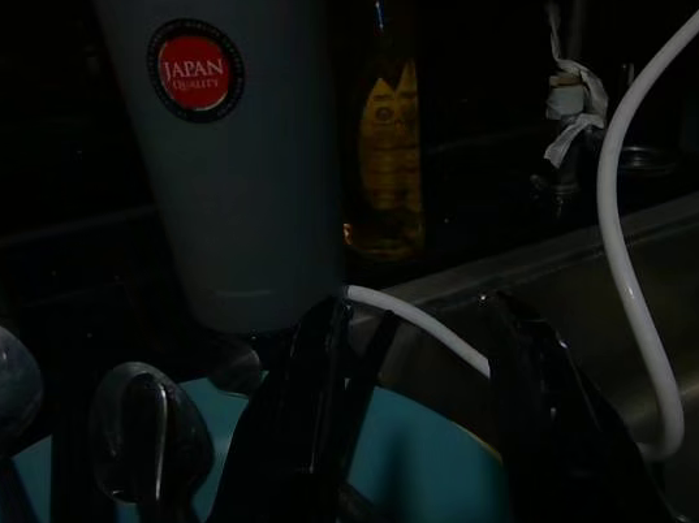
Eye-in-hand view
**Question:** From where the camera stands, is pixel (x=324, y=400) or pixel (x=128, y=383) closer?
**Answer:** pixel (x=324, y=400)

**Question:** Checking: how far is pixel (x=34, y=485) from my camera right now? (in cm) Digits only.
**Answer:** 20.9

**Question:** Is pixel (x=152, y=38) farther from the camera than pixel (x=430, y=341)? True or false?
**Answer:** false

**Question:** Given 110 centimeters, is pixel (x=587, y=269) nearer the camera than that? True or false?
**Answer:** true

